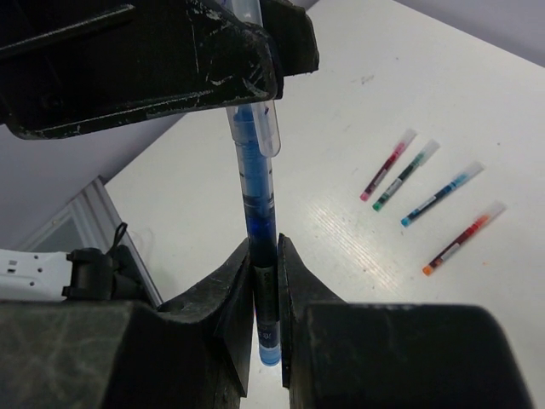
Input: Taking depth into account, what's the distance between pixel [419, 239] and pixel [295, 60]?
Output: 44.1 cm.
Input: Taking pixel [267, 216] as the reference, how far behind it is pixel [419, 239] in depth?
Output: 35.7 cm.
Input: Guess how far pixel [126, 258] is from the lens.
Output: 61.1 cm.
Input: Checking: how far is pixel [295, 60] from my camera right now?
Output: 8.0 cm.
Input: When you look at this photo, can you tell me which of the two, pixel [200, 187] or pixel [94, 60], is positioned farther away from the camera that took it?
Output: Pixel [200, 187].
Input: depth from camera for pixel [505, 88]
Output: 51.3 cm.
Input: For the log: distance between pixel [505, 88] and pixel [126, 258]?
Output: 69.8 cm.
